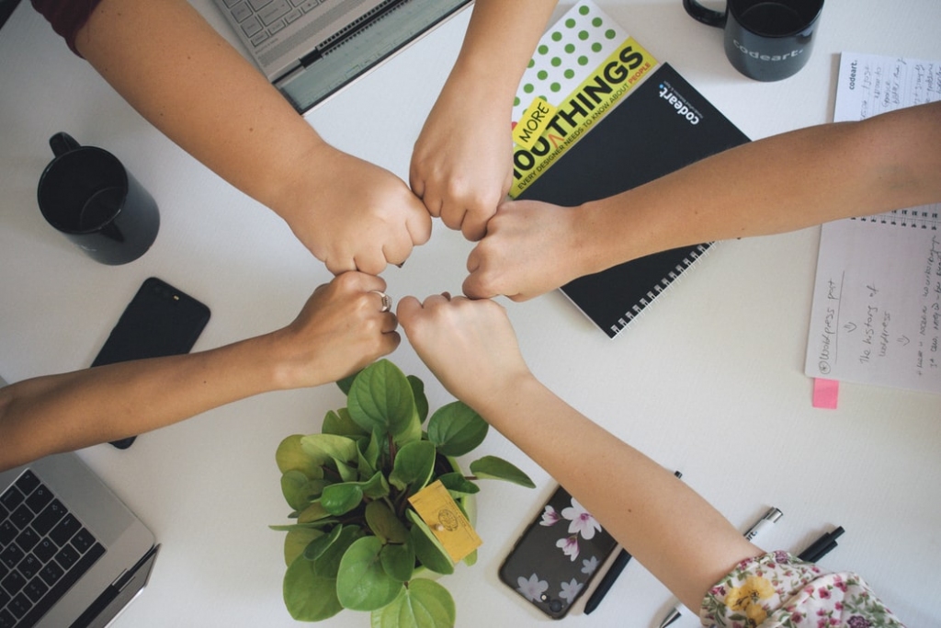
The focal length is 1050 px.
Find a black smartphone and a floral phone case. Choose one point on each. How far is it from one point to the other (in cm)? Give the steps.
Black smartphone: pixel (153, 327), depth ~ 91.4 cm
Floral phone case: pixel (557, 555), depth ~ 85.9 cm
Gap in the image plane ~ 39.2 cm
Depth gap = 91.4 - 85.9 = 5.5 cm
Distance = sqrt(gap in the image plane**2 + depth gap**2) = sqrt(39.2**2 + 5.5**2) = 39.6 cm
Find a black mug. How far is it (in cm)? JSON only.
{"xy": [96, 202], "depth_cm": 90.7}
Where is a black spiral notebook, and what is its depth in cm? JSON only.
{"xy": [627, 165], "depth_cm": 89.9}
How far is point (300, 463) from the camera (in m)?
0.782
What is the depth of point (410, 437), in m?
0.770
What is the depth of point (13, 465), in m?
0.853
